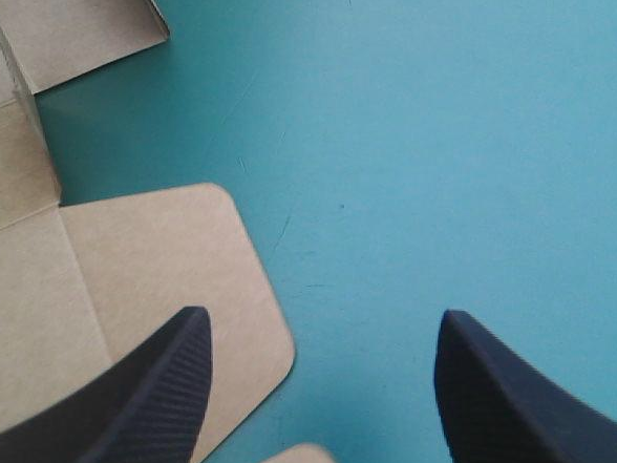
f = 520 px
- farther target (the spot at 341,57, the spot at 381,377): the spot at 341,57
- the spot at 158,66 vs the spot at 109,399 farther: the spot at 158,66
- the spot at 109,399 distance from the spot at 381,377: 24.2 cm
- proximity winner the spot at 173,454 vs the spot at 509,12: the spot at 173,454
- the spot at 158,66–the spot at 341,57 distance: 13.4 cm
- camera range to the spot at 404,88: 36.4 cm
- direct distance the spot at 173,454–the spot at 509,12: 39.0 cm
